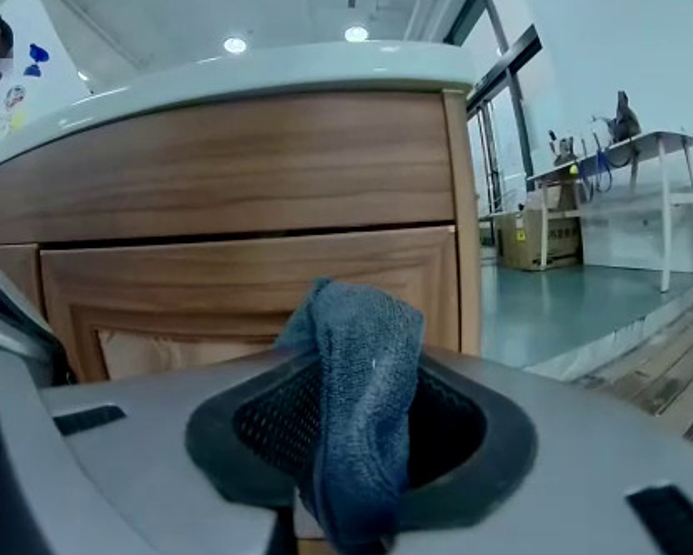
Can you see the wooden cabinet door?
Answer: yes
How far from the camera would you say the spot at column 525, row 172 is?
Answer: about 8.5 ft
